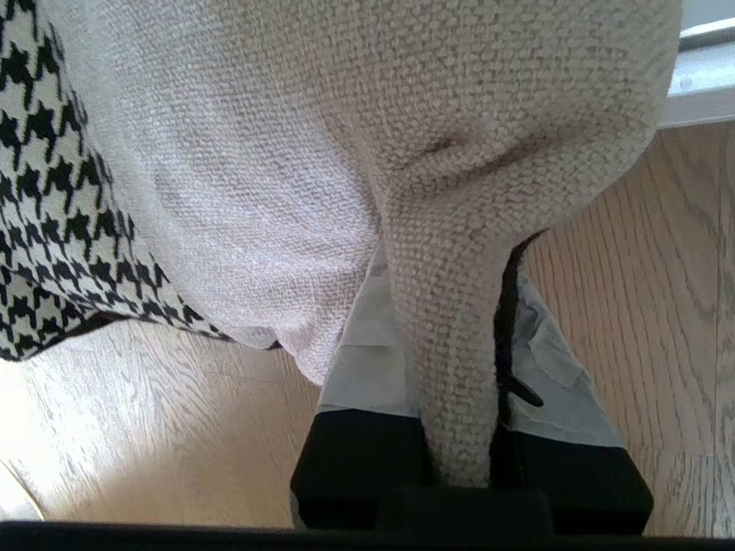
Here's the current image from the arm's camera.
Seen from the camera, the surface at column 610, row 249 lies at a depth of 30.3 cm.
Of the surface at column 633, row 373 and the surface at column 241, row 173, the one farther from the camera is the surface at column 633, row 373.
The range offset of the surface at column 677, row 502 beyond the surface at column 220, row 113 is 21.3 cm.
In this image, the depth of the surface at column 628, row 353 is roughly 31.8 cm.
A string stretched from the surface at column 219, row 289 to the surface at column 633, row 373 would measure 28.4 cm.
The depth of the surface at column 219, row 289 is 16.2 cm.
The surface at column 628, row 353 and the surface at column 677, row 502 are 11.8 cm apart.
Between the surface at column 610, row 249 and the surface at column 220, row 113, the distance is 26.6 cm.
